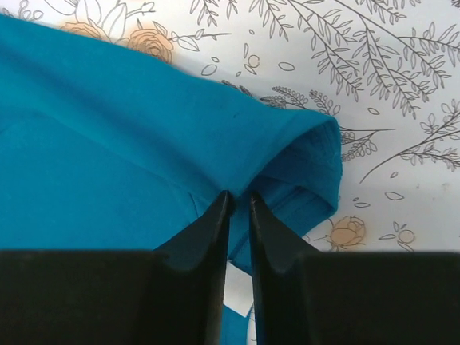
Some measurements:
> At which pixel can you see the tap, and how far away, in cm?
No tap in view.
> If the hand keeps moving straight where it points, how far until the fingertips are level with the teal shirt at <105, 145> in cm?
4
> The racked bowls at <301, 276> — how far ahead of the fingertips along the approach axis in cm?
No racked bowls in view.
